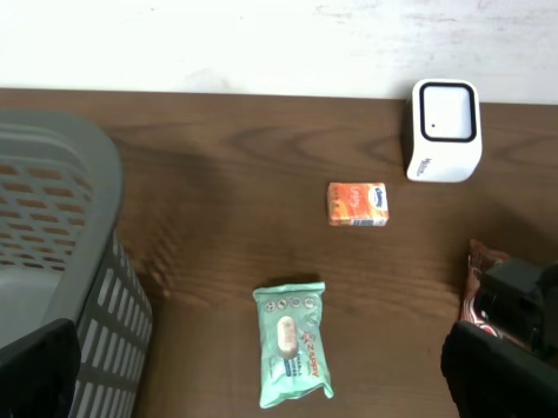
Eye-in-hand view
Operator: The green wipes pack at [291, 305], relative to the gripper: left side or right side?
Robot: right
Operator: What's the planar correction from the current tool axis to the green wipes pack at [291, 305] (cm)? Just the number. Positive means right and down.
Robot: [3.8, 21.6]
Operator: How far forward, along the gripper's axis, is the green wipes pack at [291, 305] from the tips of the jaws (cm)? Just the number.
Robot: 26.6
